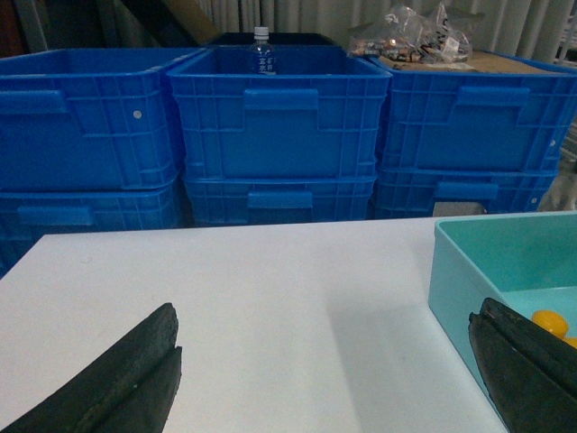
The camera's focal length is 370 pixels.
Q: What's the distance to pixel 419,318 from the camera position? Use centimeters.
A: 38.7 cm, roughly.
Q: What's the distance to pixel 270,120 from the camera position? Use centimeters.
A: 52.5 cm, roughly.
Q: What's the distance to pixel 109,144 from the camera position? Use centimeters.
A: 49.3 cm, roughly.
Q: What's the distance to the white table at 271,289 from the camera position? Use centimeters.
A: 43.3 cm, roughly.
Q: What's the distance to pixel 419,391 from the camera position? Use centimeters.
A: 31.2 cm, roughly.
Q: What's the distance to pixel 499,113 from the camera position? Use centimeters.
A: 56.9 cm, roughly.
